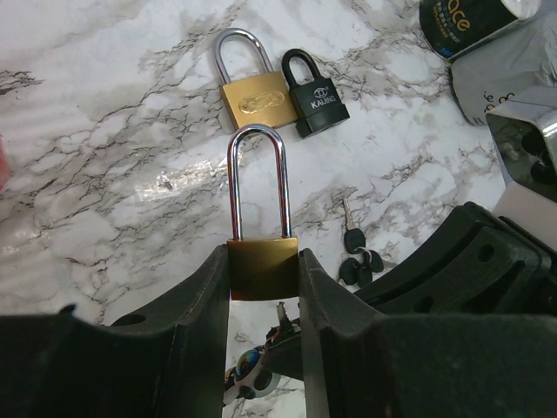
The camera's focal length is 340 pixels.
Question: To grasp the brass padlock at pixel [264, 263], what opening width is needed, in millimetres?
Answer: 24

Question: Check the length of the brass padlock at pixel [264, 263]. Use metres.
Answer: 0.072

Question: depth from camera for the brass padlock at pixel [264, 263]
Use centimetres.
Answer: 14.0

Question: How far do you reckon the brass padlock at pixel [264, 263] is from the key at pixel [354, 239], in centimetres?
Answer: 25.2

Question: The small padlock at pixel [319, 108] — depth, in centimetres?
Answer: 34.0

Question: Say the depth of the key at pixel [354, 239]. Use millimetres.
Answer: 375

